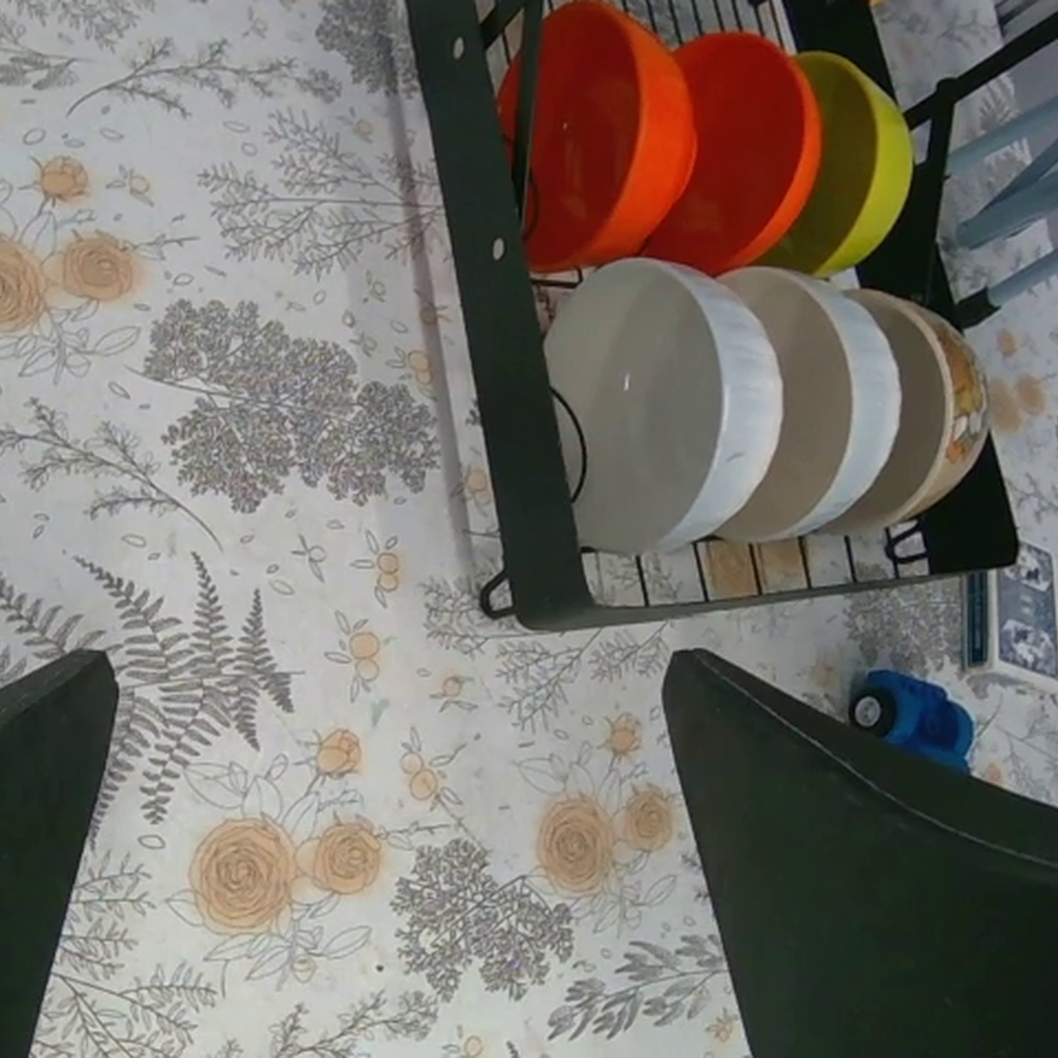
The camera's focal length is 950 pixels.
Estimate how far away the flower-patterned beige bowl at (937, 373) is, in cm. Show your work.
Physical span ≈ 9.2 cm
Edges: (899, 521), (924, 309)
Span in the image = √((924 - 899)² + (521 - 309)²) = 213 px
Depth = focal length · physical span / span in the image = 950 · 9.2 / 213 = 41.0 cm
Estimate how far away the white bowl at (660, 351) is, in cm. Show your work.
Physical span ≈ 11.0 cm
Edges: (643, 258), (694, 538)
Span in the image = √((694 - 643)² + (538 - 258)²) = 285 px
Depth = focal length · physical span / span in the image = 950 · 11.0 / 285 = 36.7 cm
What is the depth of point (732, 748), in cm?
11.9
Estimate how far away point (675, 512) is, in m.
0.355
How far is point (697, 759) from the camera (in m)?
0.135
